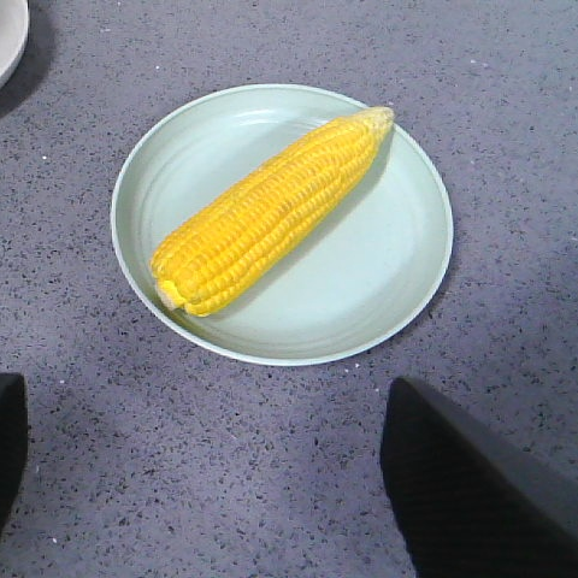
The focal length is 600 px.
- Should the end effector go left or right so it's aligned with the pale green round plate? Answer in JSON.
- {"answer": "right"}
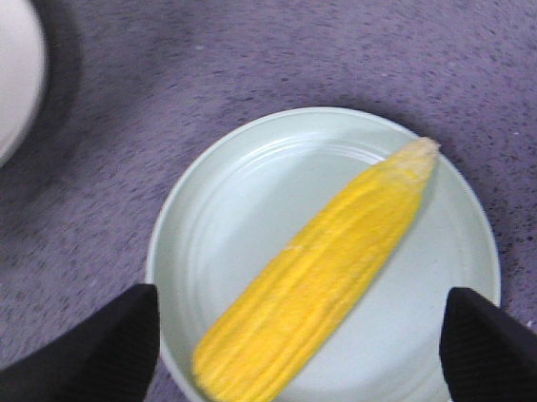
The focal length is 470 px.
- Should the end effector go left or right so it's aligned with the cream plate at x=373, y=388? Answer in JSON.
- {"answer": "right"}
